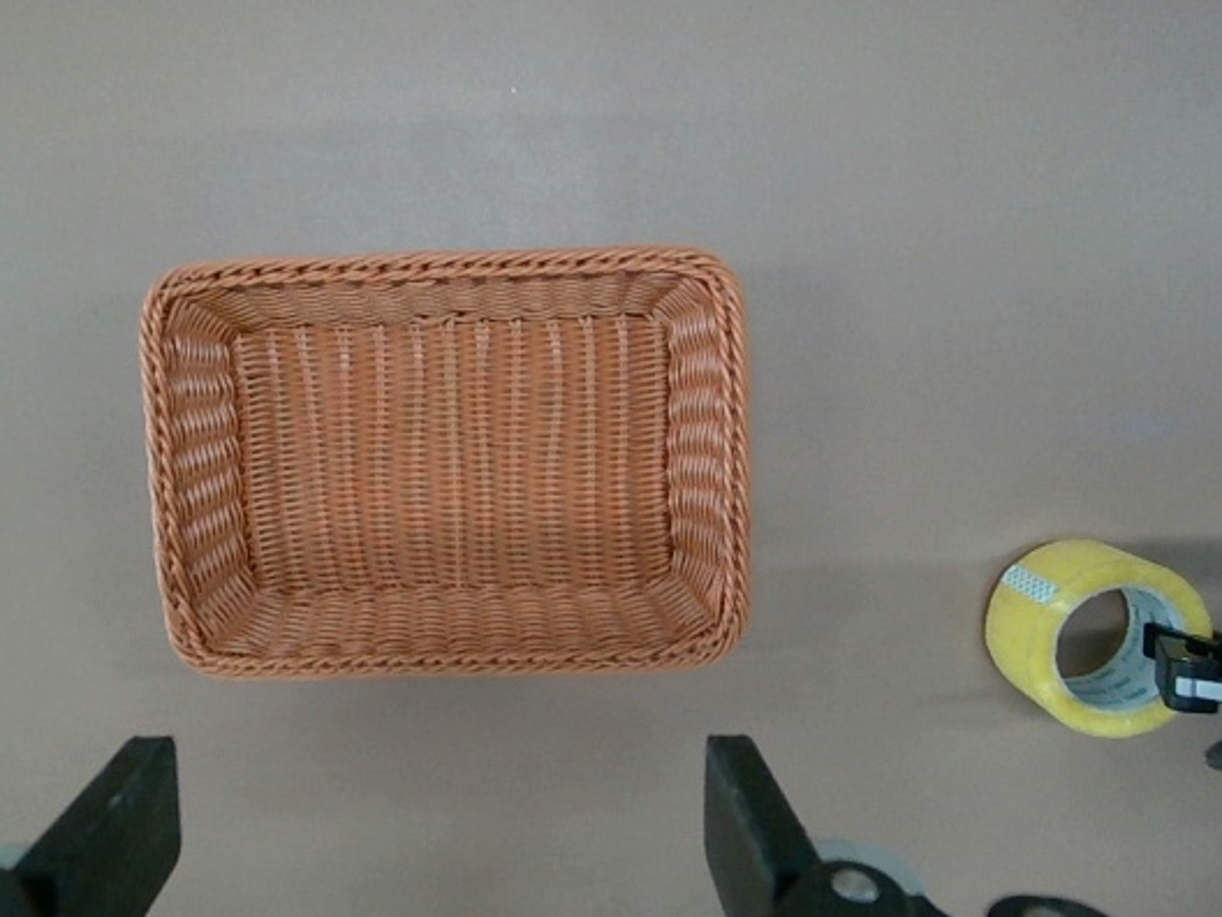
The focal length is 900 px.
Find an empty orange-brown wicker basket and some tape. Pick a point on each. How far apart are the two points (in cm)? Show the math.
Empty orange-brown wicker basket: pixel (445, 461), depth ≈ 57.0 cm
Tape: pixel (1095, 633), depth ≈ 58.1 cm
Offset across the image ≈ 43.9 cm
Depth offset = 58.1 − 57.0 = 1.1 cm
Distance = √(offset across the image² + depth offset²) = √(43.9² + 1.1²) = 43.9 cm
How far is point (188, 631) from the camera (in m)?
0.527
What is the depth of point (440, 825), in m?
0.599
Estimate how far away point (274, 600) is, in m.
0.578
